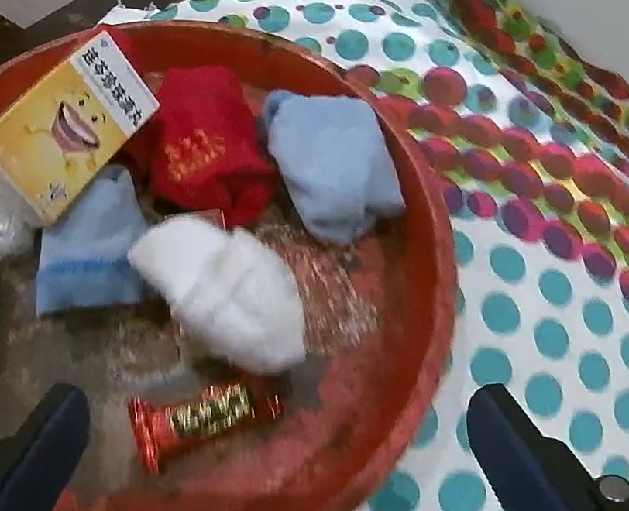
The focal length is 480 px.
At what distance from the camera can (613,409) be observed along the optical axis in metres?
0.225

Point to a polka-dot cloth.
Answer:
[591,387]

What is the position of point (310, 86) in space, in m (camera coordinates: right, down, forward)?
(-0.002, -0.107, 0.289)

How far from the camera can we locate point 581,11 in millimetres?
347

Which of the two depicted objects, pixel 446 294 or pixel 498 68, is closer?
pixel 446 294

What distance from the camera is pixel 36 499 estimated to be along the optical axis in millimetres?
71

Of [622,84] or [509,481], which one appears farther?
[622,84]

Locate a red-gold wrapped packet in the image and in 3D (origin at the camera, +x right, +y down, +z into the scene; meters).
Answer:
[204,418], at (-0.045, 0.068, 0.186)

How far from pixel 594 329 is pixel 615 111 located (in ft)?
0.766

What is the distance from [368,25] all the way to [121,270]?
276 mm

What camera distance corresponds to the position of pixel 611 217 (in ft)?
0.940

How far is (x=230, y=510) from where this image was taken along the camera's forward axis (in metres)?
0.178

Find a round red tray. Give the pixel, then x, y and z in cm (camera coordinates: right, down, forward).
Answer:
[428,286], at (5.1, 1.4, 20.9)

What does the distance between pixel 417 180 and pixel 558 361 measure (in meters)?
0.127

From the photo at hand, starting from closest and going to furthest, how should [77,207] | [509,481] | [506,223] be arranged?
[509,481] → [77,207] → [506,223]

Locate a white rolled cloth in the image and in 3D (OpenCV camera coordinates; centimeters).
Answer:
(227, 294), at (-3.0, 1.4, 16.3)

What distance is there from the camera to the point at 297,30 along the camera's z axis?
35.5 cm

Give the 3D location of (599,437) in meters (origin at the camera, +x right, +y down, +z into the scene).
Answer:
(0.160, 0.100, 0.218)

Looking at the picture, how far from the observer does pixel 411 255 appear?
232 millimetres

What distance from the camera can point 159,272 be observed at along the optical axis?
0.168 meters

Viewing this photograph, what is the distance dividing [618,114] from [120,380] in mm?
438

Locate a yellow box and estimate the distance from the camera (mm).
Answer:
(64,132), 186 mm
